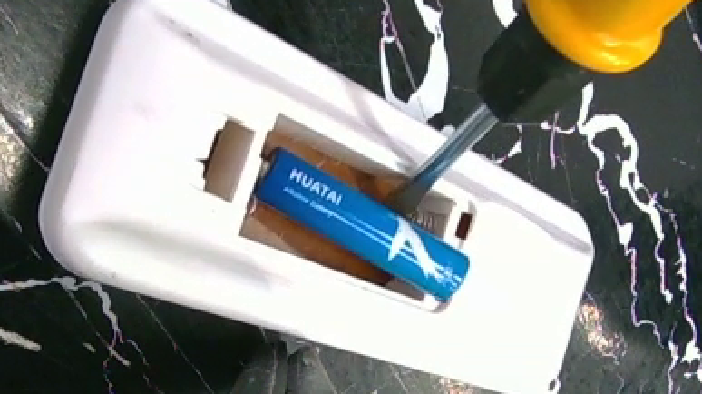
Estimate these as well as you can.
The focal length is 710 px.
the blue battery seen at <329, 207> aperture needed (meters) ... 0.010
